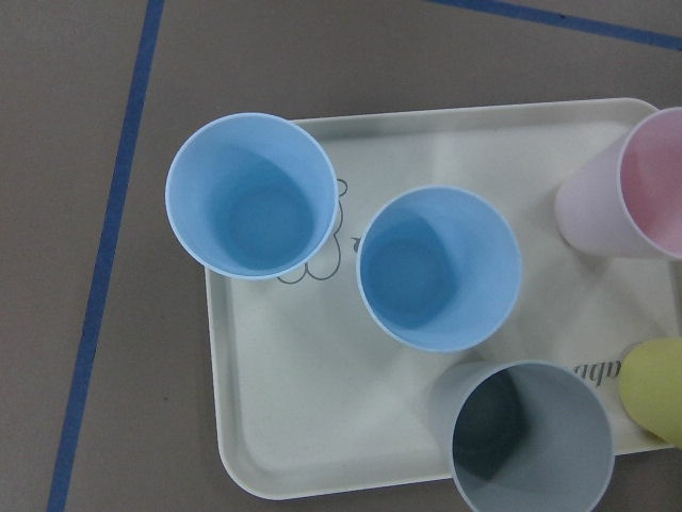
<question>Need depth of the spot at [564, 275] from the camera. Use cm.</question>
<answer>31.5 centimetres.</answer>
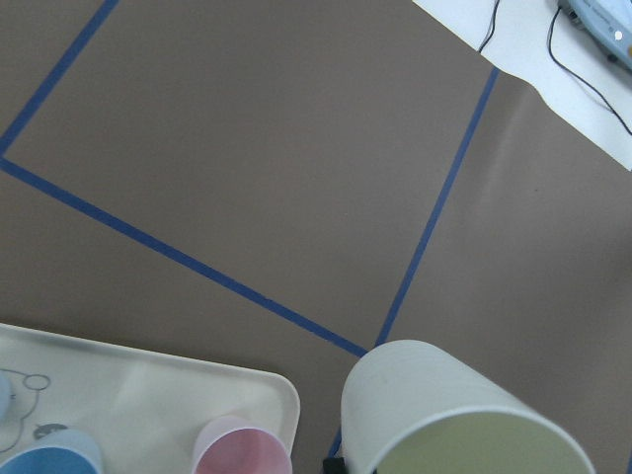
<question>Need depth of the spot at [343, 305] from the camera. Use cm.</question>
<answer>47.8 centimetres.</answer>
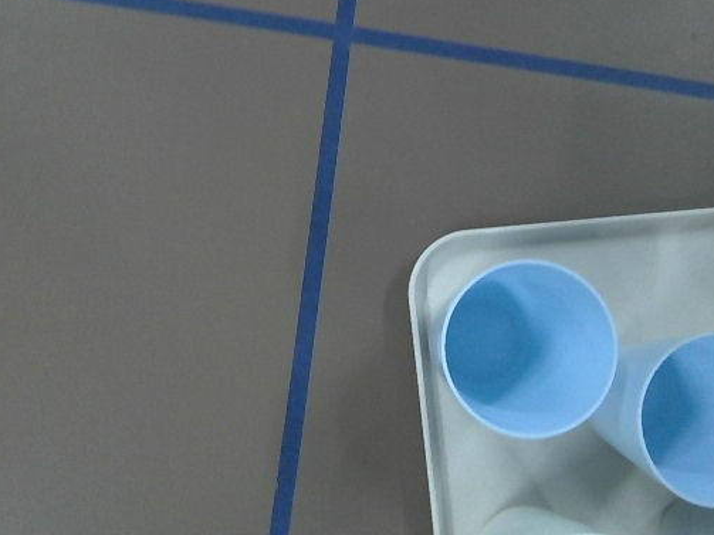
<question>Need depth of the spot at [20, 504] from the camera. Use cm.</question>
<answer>33.5 centimetres.</answer>
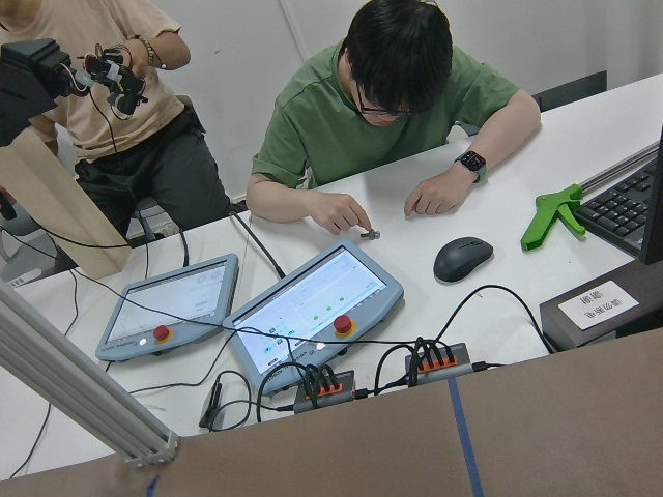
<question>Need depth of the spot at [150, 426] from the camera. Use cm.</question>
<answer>59.3 centimetres.</answer>
